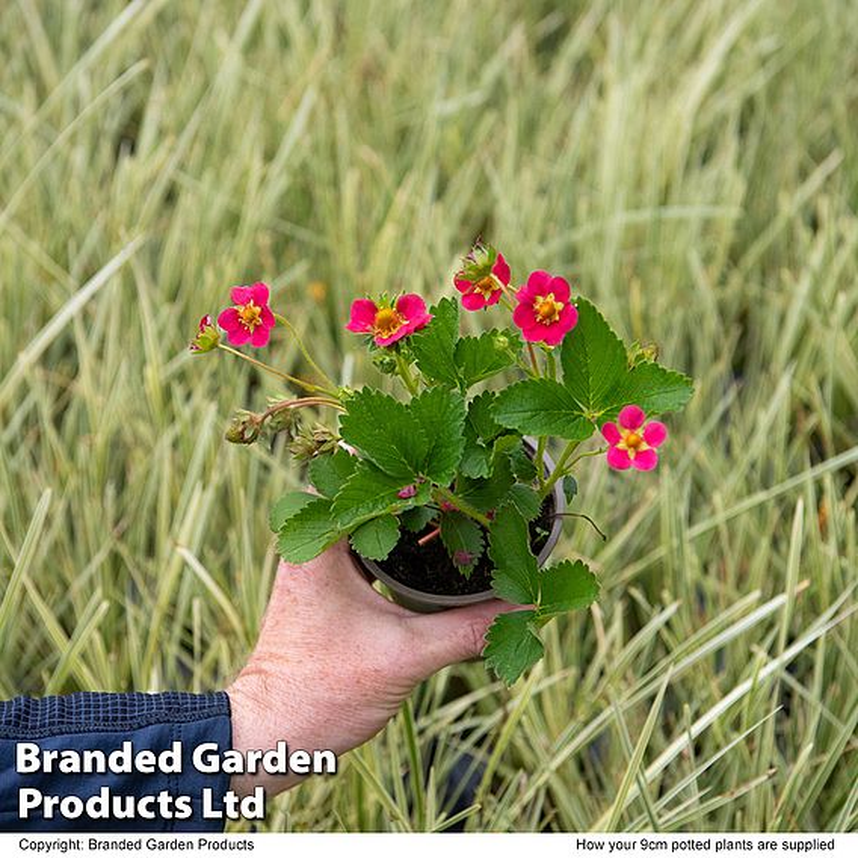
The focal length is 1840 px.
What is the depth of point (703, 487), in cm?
108.3
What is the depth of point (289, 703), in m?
0.801
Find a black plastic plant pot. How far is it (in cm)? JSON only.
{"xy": [443, 570], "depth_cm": 81.0}
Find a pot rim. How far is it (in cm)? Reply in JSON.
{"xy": [487, 592], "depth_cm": 79.1}
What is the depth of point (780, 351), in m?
1.138
